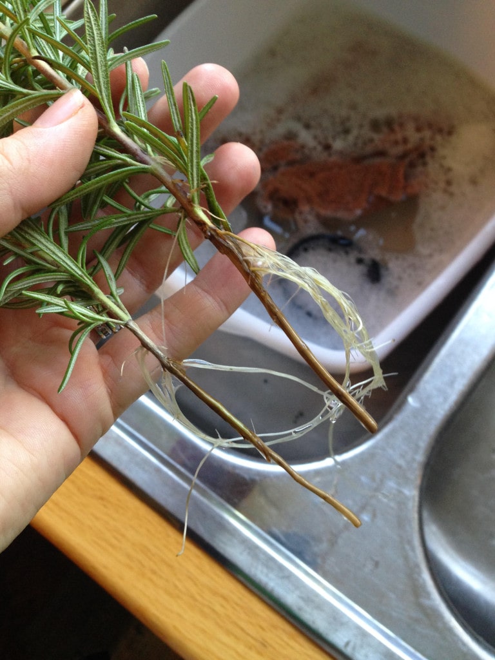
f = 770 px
The green needle-like leaf at (193, 144) sits 21.8 cm from the camera.
Depth-wise, the surface at (128, 443) exceeds the surface at (39, 153) by 8.8 cm.
The 3D distance between the surface at (385, 456) and the green needle-like leaf at (193, 144) comes to 15.2 cm.
The surface at (102, 543) sits 28.3 cm from the camera.
